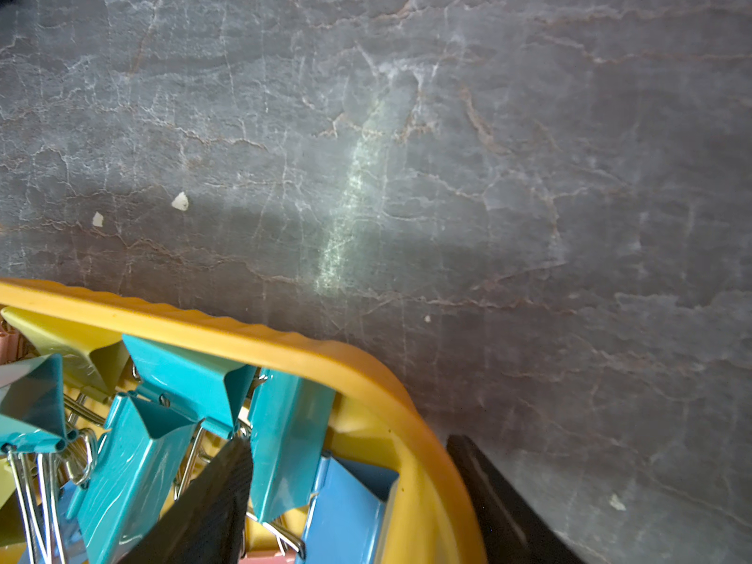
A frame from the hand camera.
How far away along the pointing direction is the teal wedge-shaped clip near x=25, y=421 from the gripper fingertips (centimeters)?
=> around 1.7 centimeters
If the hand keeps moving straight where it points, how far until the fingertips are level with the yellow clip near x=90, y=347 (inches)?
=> around 1.6 inches
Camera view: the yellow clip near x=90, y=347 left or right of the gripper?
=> left
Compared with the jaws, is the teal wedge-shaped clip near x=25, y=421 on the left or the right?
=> left
